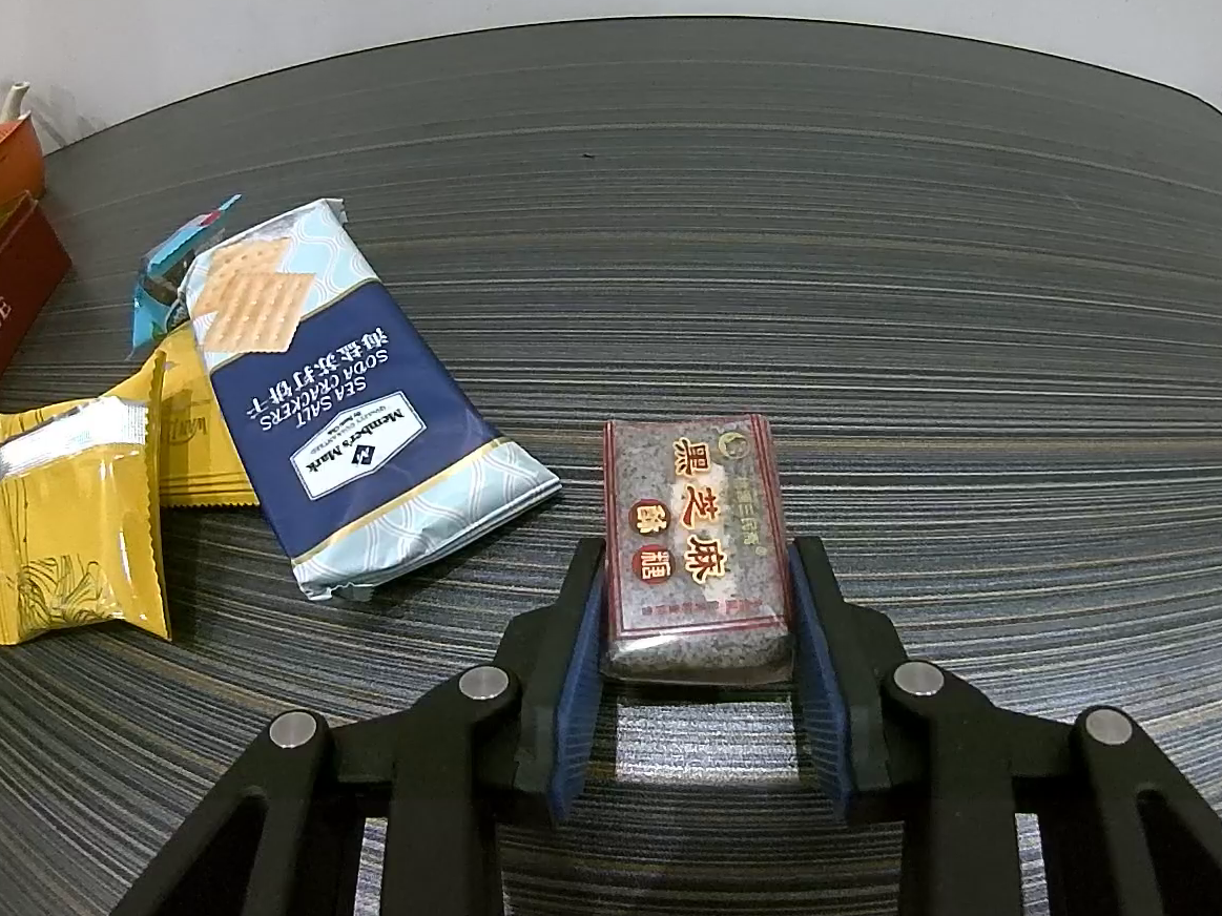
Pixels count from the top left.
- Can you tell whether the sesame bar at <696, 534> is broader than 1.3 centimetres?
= yes
